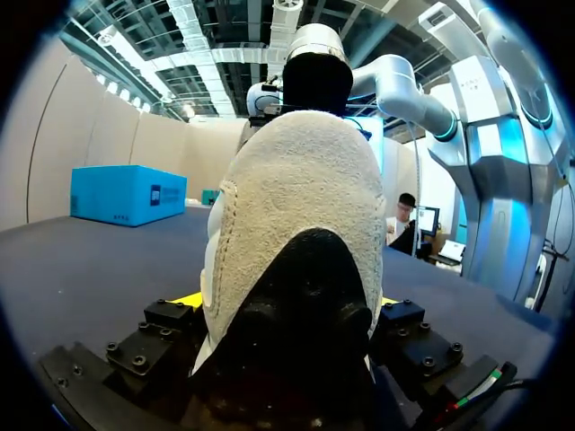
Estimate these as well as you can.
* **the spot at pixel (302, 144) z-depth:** 7 cm
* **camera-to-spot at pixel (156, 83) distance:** 318 cm
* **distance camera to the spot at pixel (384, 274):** 26 cm
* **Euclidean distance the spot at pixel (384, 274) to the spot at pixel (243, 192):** 27 cm
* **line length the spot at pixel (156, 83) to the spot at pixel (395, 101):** 578 cm
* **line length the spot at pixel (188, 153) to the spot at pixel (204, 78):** 250 cm
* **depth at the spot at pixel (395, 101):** 35 cm
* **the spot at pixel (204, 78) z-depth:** 321 cm
